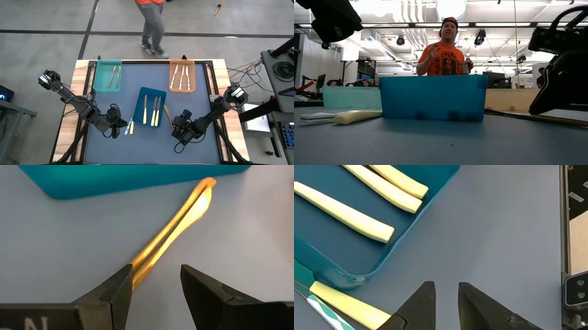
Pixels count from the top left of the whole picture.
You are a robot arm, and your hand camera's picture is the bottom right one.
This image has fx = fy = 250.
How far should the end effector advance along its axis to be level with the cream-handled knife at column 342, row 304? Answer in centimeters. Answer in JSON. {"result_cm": 9.2}
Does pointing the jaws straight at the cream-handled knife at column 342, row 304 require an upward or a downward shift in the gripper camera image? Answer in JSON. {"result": "down"}
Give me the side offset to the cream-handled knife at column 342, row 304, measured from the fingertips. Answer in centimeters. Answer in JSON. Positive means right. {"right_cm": -8.2}
